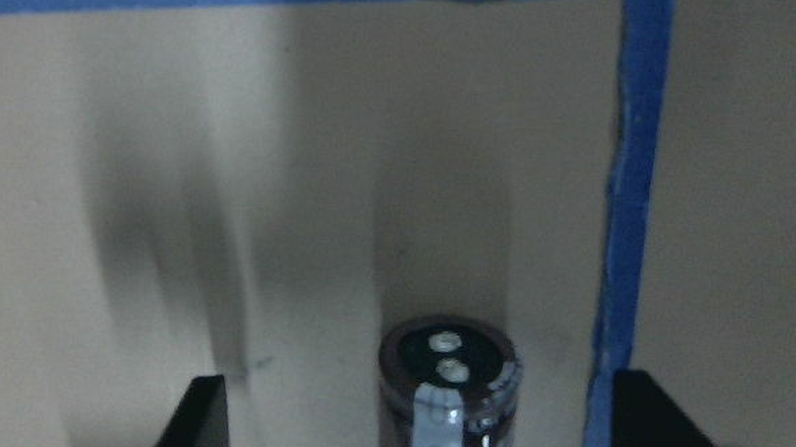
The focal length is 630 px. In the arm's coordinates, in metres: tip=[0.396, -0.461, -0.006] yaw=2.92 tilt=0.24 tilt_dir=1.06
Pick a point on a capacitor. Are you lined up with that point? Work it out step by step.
Capacitor: at (450, 405)
Going straight down, the gripper lands at: (413, 386)
Error right in the image ≈ 0.007 m
Error up in the image ≈ 0.024 m, after correcting for the viewing angle (in raw pixels, the point is below the landing spot)
Image right, in the arm's axes = (cos(yaw), sin(yaw)) = (cos(2.92), sin(2.92)) = (-0.976, 0.220)
Image up, in the arm's axes = (-sin(yaw), cos(yaw)) = (-0.220, -0.976)
Move = error right * image right + error up * image up = 0.007 * (-0.976, 0.220) + 0.024 * (-0.220, -0.976) = (-0.012, -0.022) m
Goal = tip + move = (0.396, -0.461) + (-0.012, -0.022) = (0.384, -0.483) m
Distance to move = sqrt((-0.012)^2 + (-0.022)^2) = 0.025 m
Lined up (within 0.02 m)? 0.025 >= 0.02, so no
